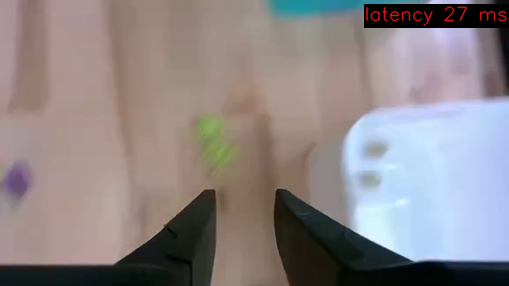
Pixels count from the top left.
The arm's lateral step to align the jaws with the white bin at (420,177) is 16.2 centimeters right.
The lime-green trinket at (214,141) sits 13.4 centimeters from the gripper's fingertips.
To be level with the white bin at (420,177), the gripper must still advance 13.2 centimeters.
